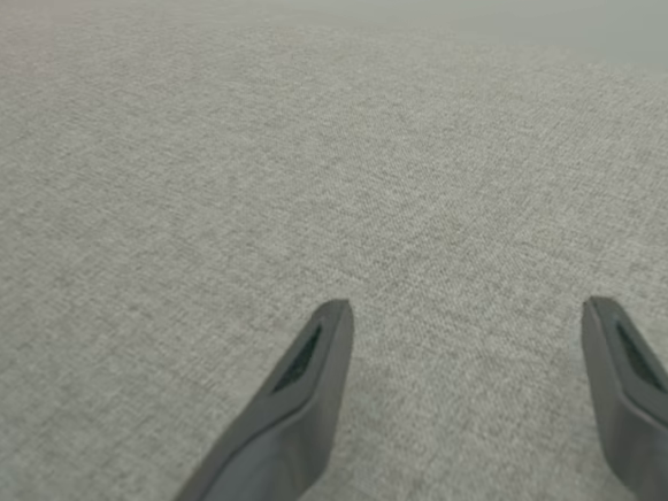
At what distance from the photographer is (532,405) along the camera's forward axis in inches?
4.14

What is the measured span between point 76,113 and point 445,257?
15.6cm

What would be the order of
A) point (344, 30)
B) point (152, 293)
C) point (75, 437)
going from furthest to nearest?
point (344, 30)
point (152, 293)
point (75, 437)

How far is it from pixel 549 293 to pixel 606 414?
47mm

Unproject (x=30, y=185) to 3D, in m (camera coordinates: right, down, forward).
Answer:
(-0.088, -0.020, 0.188)

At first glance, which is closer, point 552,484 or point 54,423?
point 552,484

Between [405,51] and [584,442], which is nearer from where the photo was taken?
[584,442]

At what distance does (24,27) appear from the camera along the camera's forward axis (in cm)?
34.0

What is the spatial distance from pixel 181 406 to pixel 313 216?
6.1 centimetres

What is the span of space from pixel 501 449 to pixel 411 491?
17 mm

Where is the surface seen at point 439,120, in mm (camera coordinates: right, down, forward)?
(37, -46, 196)

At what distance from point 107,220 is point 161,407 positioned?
69 mm

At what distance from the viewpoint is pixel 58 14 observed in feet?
1.177

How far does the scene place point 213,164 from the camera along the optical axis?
0.606 feet

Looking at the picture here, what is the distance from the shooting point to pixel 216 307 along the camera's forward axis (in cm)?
13.7

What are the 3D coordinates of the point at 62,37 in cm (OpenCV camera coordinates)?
(-13.5, -10.8, 31.2)

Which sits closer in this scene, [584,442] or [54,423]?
[584,442]

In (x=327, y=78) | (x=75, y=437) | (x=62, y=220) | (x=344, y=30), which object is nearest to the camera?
(x=75, y=437)

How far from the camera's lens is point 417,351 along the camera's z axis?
0.119 meters

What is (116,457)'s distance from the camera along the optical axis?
11.2cm

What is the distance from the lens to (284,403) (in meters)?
0.082

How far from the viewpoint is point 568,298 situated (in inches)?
4.86

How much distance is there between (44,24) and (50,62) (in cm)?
7.8
